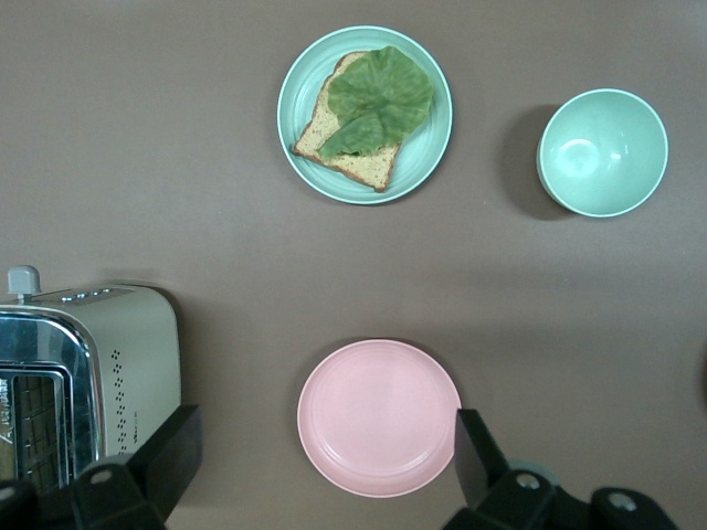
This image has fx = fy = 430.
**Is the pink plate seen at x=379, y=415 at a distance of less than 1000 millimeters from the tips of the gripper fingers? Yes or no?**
yes

